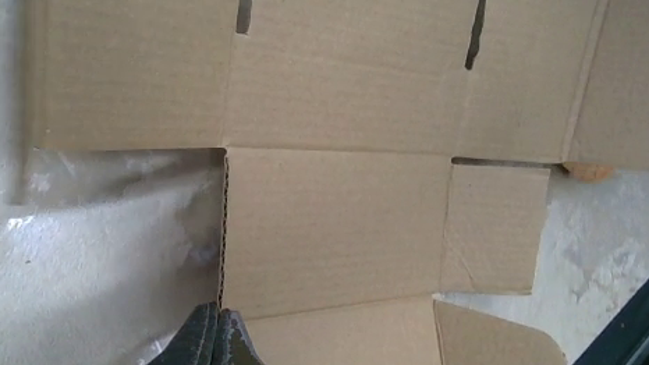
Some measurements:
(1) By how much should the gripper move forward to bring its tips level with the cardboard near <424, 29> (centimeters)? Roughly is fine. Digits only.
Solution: 11
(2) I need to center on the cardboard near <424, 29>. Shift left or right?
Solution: right
